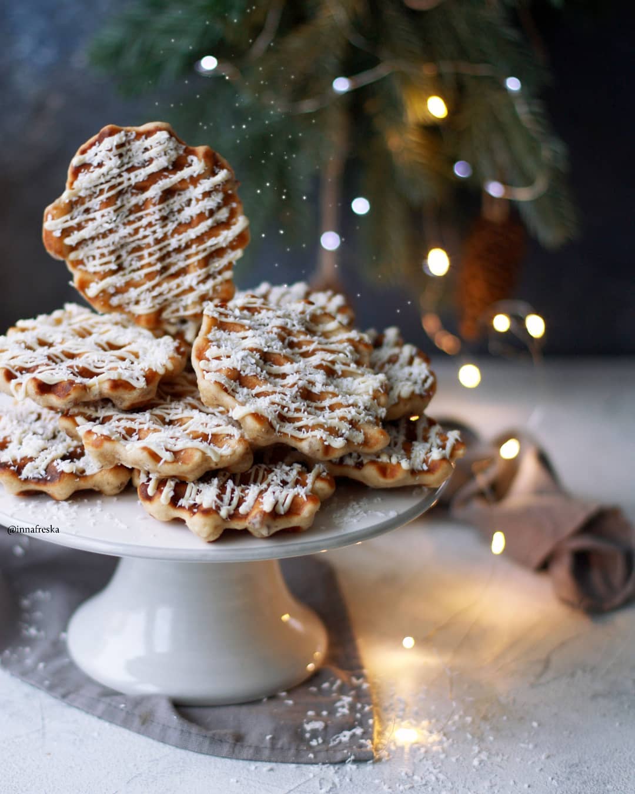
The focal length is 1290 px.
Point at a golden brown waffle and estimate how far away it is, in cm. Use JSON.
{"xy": [147, 224], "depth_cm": 62.1}
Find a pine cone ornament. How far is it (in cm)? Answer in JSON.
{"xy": [488, 269], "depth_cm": 99.9}
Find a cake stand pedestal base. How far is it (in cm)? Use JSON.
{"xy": [196, 631], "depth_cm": 65.2}
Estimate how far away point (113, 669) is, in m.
0.651
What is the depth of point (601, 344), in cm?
124.4
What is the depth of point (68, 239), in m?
0.616
